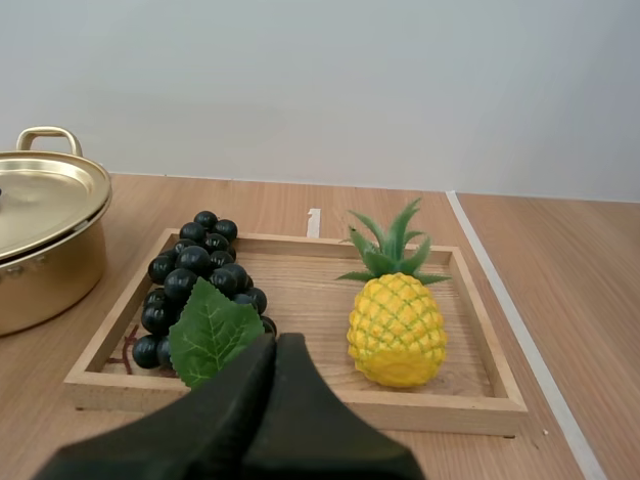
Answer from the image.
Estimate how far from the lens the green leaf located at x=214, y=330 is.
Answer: From the lens, the green leaf located at x=214, y=330 is about 22.0 centimeters away.
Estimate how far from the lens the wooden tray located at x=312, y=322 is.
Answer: From the lens, the wooden tray located at x=312, y=322 is about 28.8 centimeters away.
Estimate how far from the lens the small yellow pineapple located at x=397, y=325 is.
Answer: From the lens, the small yellow pineapple located at x=397, y=325 is about 21.7 centimeters away.
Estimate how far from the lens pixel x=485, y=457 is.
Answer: From the lens, pixel x=485, y=457 is about 22.0 centimeters away.
